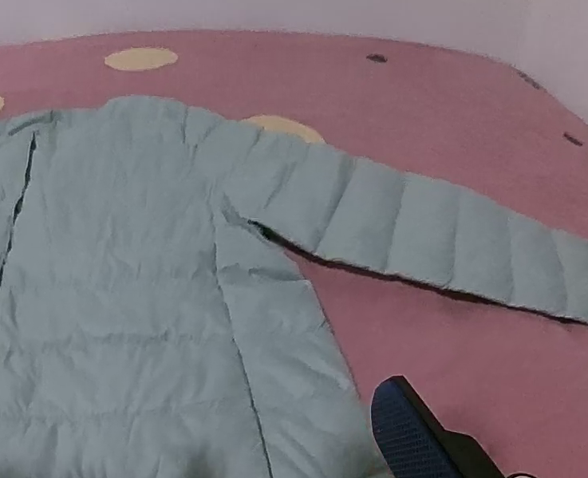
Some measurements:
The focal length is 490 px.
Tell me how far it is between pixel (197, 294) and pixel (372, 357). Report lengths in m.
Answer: Around 0.122 metres.
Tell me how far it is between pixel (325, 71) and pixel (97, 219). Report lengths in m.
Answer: Around 0.459 metres.
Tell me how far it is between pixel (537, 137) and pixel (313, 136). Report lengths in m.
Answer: Around 0.366 metres.
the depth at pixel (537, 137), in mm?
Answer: Around 646 millimetres.
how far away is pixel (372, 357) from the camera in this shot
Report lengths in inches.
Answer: Around 11.8 inches.
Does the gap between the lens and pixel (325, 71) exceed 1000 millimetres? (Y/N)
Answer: N.
